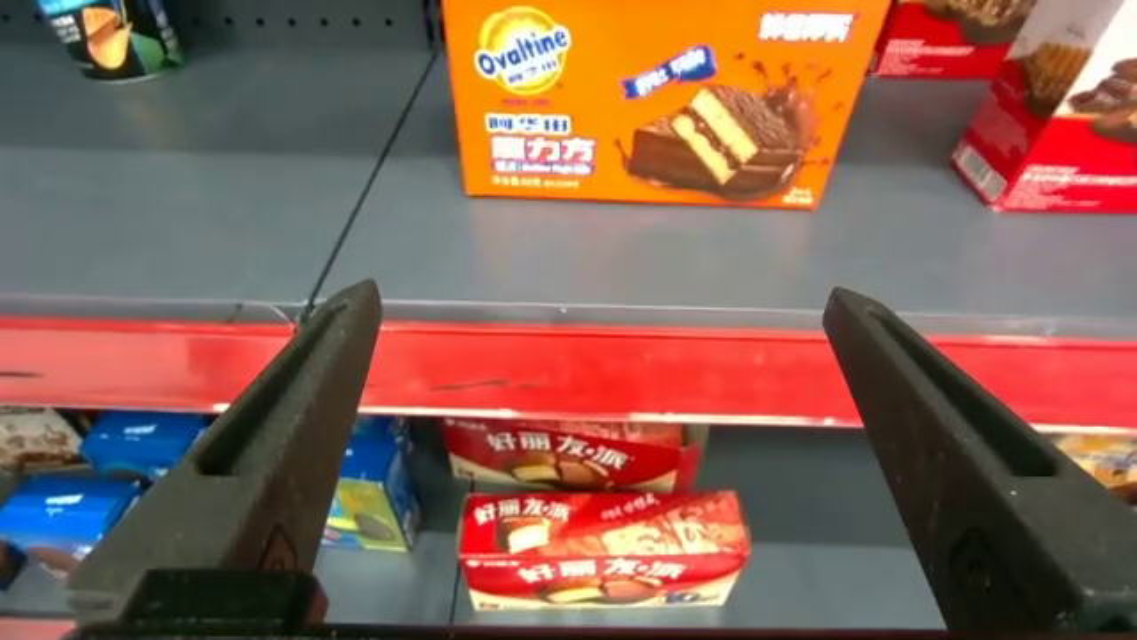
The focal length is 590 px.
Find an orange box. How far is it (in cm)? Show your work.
Position in the image: (658, 98)
Edges: (453, 104), (853, 104)
Apparent size = 853 - 453 = 400 px
Physical size ≈ 17.8 cm
Distance = focal length * physical size / apparent size = 590 * 17.8 / 400 = 26.3 cm
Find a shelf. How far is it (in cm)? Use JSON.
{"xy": [587, 363], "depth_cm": 23.7}
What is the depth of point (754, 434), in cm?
66.0
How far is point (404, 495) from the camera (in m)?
0.538
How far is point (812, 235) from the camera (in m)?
0.276
